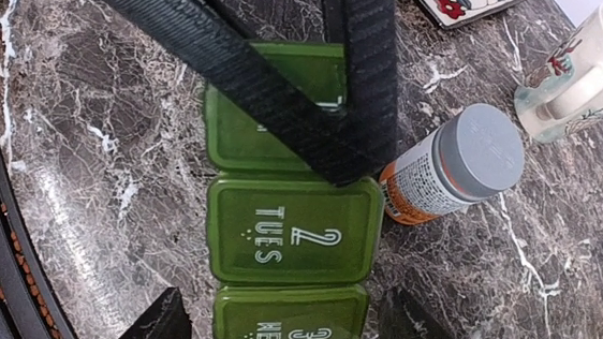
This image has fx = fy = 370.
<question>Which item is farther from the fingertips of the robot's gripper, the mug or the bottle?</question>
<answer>the mug</answer>
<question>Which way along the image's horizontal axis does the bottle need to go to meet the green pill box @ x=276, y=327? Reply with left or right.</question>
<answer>left</answer>
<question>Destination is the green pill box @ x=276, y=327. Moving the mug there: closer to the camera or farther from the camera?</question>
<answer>closer</answer>
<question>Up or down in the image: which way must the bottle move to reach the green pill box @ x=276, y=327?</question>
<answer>down</answer>
